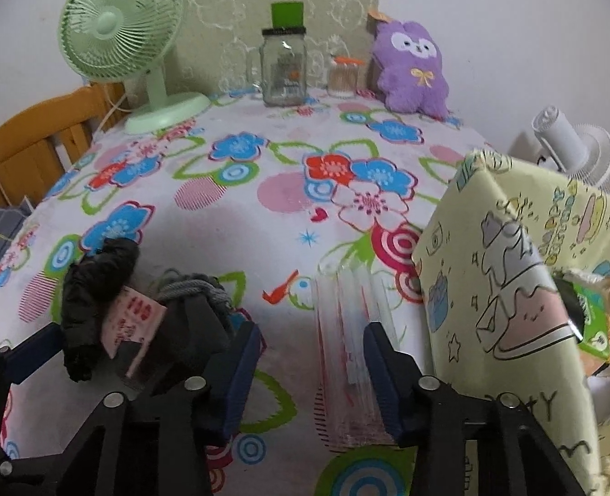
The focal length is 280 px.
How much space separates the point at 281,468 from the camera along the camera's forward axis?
10.5 cm

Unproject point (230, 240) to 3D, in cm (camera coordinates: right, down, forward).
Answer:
(-5.8, -0.6, 21.1)

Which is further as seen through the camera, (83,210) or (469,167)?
(83,210)

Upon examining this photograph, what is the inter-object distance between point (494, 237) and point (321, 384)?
0.363ft

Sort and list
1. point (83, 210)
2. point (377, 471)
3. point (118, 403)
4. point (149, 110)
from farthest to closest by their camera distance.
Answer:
1. point (149, 110)
2. point (83, 210)
3. point (377, 471)
4. point (118, 403)

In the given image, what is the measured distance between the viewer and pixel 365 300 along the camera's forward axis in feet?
0.553

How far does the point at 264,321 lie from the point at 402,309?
87 mm

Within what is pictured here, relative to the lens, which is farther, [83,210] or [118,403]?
[83,210]

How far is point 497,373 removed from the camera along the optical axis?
73 millimetres

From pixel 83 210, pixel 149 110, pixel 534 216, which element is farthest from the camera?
pixel 149 110

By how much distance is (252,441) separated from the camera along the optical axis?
0.115m

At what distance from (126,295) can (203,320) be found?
57 mm

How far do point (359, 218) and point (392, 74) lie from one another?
0.341m

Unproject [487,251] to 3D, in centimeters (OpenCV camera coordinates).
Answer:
(7.0, 0.1, 9.2)

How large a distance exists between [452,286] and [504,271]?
4.2 cm

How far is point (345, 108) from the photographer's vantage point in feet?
1.394

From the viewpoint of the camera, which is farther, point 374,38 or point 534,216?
point 374,38

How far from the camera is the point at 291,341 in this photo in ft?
0.509

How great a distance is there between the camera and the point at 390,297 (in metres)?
0.175

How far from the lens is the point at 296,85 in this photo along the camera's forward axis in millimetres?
397

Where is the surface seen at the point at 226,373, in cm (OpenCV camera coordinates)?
(-2.4, 3.8, 7.7)

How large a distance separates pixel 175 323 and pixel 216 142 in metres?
0.283

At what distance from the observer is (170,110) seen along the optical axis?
1.325 feet
